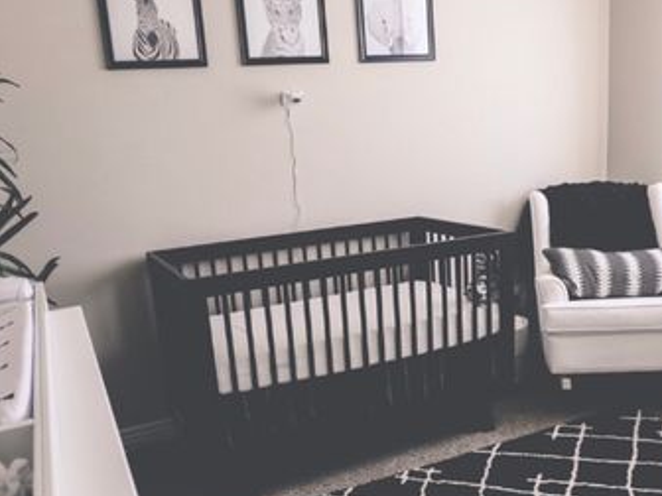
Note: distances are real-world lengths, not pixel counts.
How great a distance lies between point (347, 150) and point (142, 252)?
3.40 feet

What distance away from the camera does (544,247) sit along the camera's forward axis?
3.31 m

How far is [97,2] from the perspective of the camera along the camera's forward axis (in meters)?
2.69

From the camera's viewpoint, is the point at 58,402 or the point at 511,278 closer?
the point at 58,402

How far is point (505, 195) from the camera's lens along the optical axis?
3.59 meters

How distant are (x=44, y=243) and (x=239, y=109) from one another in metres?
0.96

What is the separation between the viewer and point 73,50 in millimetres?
2674

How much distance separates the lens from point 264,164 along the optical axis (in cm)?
302

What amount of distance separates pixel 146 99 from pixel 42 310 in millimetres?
1328

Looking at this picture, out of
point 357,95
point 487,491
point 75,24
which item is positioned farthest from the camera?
point 357,95

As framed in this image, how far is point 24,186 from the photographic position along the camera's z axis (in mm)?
2641

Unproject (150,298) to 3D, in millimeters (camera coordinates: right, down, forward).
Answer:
(-761, 220, 2877)

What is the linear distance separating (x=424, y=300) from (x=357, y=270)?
406 millimetres

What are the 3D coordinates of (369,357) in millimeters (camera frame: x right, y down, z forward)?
(147, 421, 2553)

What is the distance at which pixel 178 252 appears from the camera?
2837 mm

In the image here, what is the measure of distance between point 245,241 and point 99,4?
1061mm

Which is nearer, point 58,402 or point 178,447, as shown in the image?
point 58,402

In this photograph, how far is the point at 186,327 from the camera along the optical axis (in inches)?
90.2

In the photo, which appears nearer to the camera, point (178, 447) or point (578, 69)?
point (178, 447)

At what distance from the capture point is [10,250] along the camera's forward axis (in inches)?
104

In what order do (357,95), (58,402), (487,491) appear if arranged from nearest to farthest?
(58,402)
(487,491)
(357,95)

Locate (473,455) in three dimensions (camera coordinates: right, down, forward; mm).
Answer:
(551, 804, 2542)

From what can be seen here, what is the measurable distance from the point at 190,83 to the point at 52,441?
2.25 m
